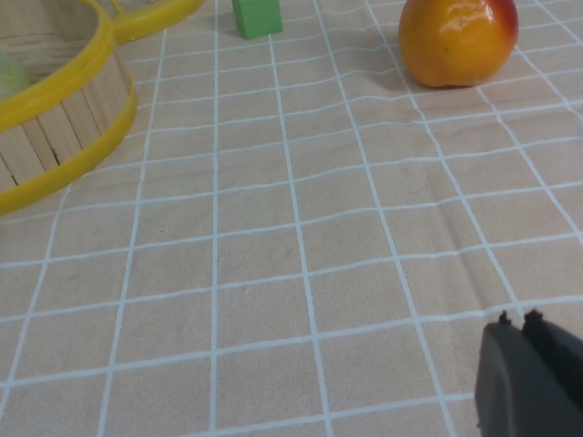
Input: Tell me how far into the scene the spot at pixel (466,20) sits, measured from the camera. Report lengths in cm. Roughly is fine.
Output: 37 cm
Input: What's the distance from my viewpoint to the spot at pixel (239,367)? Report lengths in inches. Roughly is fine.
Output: 10 in
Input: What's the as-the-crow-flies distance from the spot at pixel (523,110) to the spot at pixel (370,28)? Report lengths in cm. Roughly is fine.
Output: 18 cm
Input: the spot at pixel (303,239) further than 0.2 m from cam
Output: Yep
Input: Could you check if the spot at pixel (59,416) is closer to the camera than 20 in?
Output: Yep
